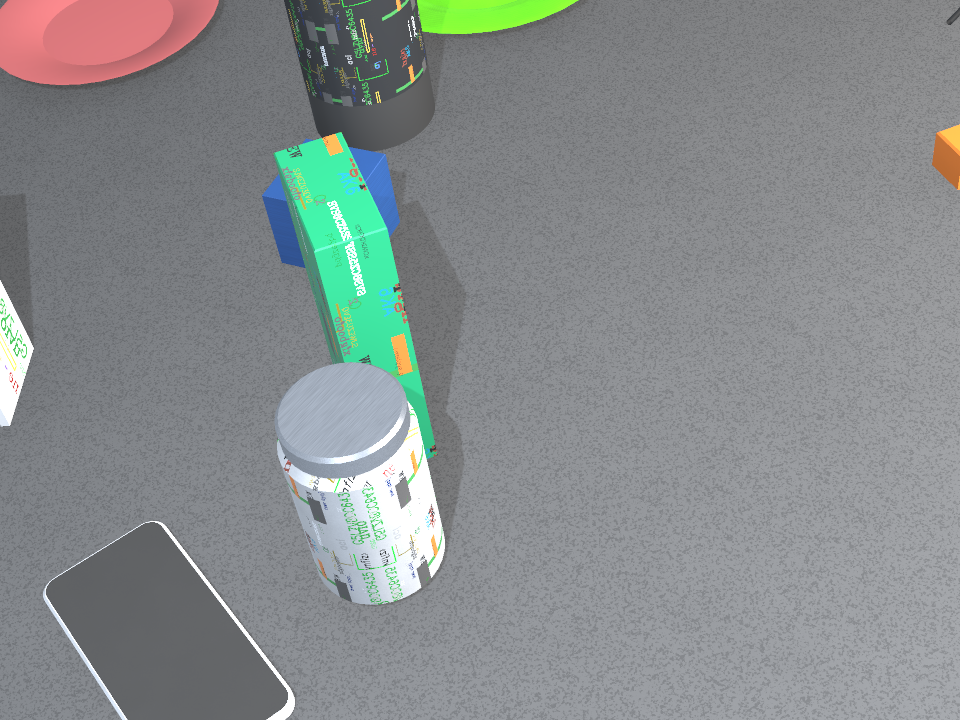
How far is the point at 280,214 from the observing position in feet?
3.074

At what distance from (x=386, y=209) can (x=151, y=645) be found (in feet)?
1.091

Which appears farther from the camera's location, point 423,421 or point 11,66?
point 11,66

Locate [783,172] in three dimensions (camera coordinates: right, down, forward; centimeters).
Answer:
(20.0, -12.4, 97.5)

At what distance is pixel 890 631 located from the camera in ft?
2.403

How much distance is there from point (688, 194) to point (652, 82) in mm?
125

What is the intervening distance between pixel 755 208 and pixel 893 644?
33.0cm

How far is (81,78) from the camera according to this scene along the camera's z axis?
44.22 inches

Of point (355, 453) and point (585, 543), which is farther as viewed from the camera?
point (585, 543)

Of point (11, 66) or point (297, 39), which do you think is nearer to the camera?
point (297, 39)

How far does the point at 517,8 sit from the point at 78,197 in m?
0.356

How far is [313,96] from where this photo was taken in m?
1.030

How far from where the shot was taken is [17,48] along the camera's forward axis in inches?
45.95

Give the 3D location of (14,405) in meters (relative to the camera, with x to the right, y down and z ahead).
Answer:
(-0.286, 0.028, 0.909)

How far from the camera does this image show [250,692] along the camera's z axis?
743 mm

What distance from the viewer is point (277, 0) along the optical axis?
1190 mm

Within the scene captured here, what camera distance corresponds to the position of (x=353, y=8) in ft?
3.141
